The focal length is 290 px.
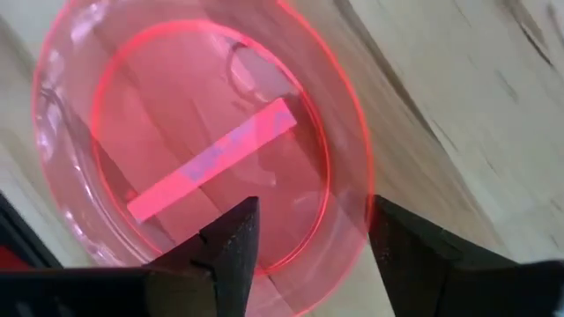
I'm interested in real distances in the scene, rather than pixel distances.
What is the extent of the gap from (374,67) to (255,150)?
58 mm

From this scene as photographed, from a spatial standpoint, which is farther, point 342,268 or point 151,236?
point 151,236

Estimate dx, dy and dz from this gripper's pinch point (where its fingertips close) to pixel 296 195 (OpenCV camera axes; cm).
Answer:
(-0.7, -0.3, 1.5)

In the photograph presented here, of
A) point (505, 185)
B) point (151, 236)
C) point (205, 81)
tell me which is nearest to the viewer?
point (505, 185)

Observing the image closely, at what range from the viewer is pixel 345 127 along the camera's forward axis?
0.11 meters

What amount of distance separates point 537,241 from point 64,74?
21.7 cm

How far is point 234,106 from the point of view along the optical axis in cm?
12.1

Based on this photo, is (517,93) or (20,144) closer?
(517,93)

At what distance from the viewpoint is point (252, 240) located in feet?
0.30

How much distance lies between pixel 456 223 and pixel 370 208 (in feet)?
0.11

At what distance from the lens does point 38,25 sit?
13.7 cm

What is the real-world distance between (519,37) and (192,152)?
0.13 meters

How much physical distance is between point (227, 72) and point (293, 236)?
7.7 centimetres

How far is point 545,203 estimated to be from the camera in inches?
3.85

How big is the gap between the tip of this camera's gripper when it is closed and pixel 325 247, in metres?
0.03

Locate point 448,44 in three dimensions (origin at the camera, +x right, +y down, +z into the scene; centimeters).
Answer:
(5.2, -3.7, 9.2)

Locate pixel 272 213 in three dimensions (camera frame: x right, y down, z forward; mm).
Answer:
(-7, 25, 131)

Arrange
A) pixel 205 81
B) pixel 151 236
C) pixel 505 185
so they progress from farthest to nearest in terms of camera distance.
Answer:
pixel 151 236 → pixel 205 81 → pixel 505 185

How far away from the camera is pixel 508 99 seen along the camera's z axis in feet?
0.30

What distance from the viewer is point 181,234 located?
0.499 feet

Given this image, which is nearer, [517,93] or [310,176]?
[517,93]

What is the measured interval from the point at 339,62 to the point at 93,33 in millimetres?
113

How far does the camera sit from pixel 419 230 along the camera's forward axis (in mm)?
76

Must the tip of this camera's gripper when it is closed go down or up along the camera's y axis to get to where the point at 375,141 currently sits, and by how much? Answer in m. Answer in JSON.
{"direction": "up", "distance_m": 0.025}

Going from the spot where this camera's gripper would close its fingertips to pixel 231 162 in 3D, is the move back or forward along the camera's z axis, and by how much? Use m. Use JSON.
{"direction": "forward", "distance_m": 0.020}

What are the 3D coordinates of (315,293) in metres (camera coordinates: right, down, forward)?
(0.013, 0.065, 0.138)

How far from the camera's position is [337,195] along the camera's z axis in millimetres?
119
